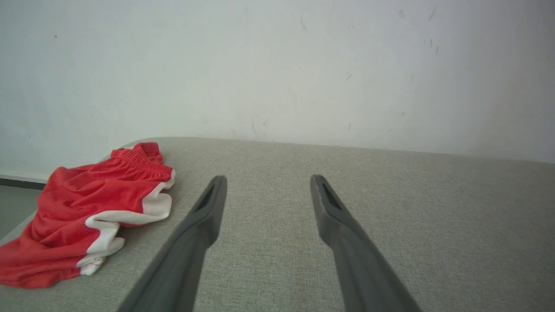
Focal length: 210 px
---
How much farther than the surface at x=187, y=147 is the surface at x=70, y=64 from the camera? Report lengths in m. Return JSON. {"value_m": 0.133}
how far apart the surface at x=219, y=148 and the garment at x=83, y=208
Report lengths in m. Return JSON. {"value_m": 0.233}
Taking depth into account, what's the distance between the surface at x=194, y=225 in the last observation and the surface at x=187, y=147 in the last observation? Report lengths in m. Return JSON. {"value_m": 0.402}
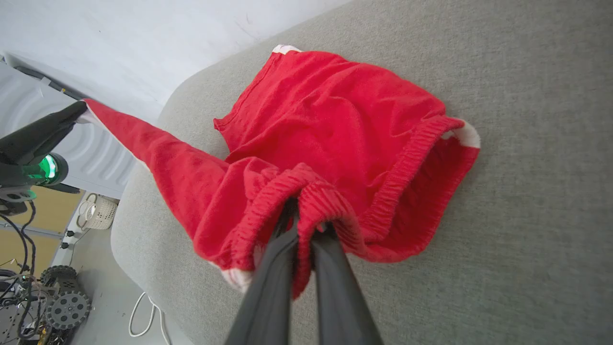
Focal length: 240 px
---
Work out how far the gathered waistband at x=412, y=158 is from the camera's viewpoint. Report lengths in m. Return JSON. {"value_m": 0.130}
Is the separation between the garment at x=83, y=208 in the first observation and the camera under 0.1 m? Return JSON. {"value": false}
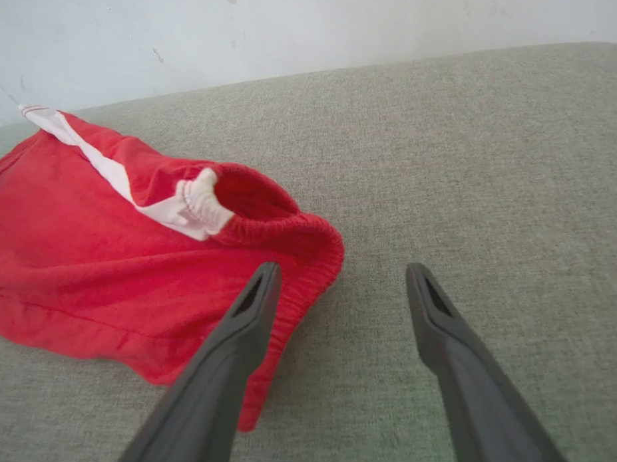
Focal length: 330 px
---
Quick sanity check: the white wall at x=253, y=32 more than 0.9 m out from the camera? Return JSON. {"value": false}
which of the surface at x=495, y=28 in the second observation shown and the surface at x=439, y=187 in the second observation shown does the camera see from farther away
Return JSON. {"value": "surface at x=495, y=28 in the second observation shown"}
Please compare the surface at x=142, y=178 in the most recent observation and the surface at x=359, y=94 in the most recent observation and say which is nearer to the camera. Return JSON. {"value": "surface at x=142, y=178 in the most recent observation"}
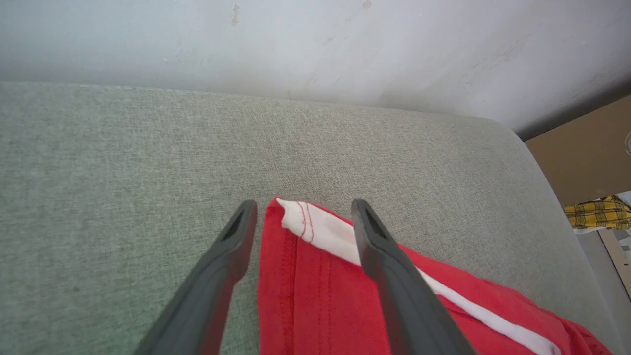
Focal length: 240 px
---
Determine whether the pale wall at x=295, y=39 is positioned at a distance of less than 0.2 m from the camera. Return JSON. {"value": false}
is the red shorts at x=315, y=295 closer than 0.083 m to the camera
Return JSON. {"value": false}
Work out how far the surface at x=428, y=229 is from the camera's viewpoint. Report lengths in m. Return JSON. {"value_m": 0.207}
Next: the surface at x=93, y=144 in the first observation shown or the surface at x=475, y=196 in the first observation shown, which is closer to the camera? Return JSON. {"value": "surface at x=475, y=196 in the first observation shown"}
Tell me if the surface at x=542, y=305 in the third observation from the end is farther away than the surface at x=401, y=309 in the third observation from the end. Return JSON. {"value": false}
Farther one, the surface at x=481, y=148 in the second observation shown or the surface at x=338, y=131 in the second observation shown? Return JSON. {"value": "surface at x=338, y=131 in the second observation shown"}
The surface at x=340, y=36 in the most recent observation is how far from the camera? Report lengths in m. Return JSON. {"value_m": 0.267}
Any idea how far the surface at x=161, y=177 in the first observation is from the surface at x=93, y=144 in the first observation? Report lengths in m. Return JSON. {"value_m": 0.638}
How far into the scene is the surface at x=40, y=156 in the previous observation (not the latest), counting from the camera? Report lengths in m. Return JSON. {"value_m": 0.255}
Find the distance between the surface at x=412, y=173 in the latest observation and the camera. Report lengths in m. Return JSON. {"value_m": 0.237}
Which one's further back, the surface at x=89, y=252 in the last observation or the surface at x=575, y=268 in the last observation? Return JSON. {"value": "surface at x=575, y=268 in the last observation"}
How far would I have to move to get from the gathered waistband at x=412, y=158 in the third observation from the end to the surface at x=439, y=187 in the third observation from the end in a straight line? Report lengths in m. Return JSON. {"value_m": 0.033}
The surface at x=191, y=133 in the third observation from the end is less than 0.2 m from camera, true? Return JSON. {"value": false}
